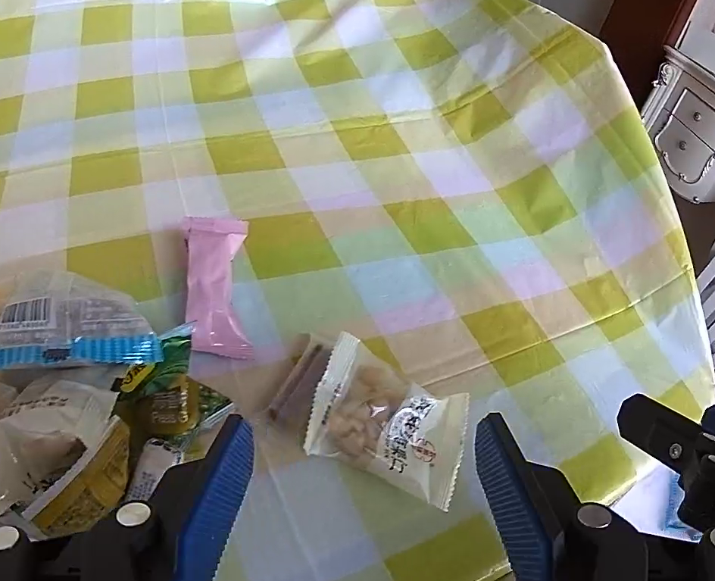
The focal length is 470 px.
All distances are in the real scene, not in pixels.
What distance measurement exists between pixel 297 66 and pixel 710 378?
19.37 inches

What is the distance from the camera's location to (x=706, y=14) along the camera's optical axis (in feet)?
3.525

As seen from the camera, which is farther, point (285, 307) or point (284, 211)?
point (284, 211)

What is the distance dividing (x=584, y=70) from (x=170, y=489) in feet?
1.485

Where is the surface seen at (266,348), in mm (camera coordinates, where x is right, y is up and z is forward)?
(-48, -30, 241)

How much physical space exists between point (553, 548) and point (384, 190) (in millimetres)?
323

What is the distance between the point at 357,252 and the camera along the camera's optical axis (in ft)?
1.014

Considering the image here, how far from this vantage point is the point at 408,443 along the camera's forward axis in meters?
0.212

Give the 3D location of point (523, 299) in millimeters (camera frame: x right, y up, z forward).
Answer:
(118, -6, 317)

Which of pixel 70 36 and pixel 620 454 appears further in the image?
pixel 70 36

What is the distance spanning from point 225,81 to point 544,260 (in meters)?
0.338

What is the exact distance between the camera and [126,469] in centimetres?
14.4

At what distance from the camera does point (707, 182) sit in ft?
3.593

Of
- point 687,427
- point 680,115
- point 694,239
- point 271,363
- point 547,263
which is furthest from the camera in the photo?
point 694,239

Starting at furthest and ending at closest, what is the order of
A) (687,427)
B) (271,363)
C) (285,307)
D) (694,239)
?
(694,239), (285,307), (271,363), (687,427)

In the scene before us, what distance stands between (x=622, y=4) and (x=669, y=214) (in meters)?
1.446

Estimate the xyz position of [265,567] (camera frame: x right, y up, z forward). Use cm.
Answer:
(-3.9, -11.4, 16.6)

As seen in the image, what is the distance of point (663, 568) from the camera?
0.058 meters

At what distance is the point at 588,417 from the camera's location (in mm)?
258

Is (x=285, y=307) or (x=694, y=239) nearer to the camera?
(x=285, y=307)

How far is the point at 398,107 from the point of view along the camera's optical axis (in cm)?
43.1

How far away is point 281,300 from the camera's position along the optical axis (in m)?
0.266
